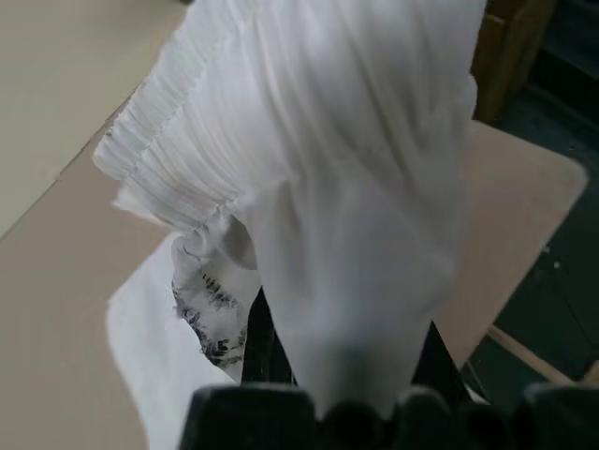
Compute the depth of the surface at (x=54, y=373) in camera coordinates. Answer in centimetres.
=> 29.2 cm.
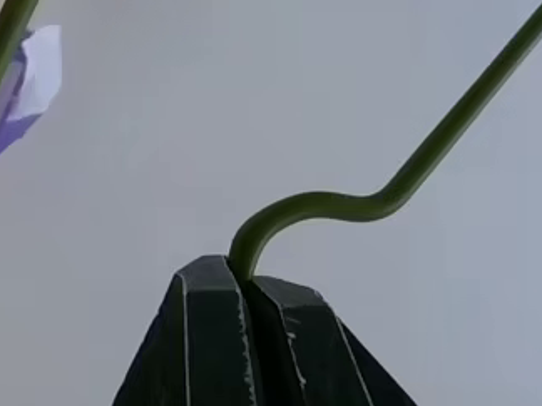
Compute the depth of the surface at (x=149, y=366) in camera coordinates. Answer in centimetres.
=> 6.8 cm.
